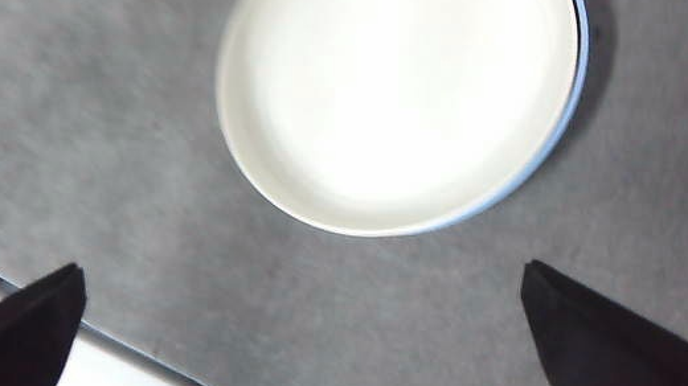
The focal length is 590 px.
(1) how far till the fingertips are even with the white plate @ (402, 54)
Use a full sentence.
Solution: The gripper's remaining advance to be level with the white plate @ (402, 54) is 24.4 cm.
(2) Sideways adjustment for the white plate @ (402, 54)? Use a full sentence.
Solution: To be in line with the white plate @ (402, 54), the fingertips should slide 5.9 cm to the right.
